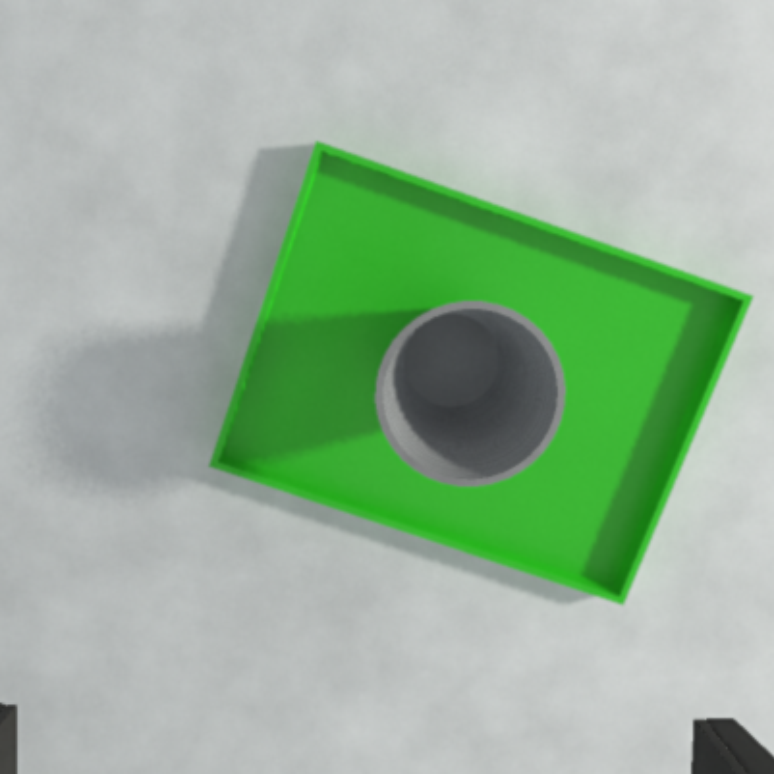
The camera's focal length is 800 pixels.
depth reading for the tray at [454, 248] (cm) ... 38.8
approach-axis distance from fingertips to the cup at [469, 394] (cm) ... 27.5
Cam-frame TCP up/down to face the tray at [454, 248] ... up
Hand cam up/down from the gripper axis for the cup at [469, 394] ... up
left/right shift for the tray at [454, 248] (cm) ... 4.5 to the right
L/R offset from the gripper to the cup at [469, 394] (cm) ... 5.3 to the right
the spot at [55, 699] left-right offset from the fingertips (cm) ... 16.5 to the left
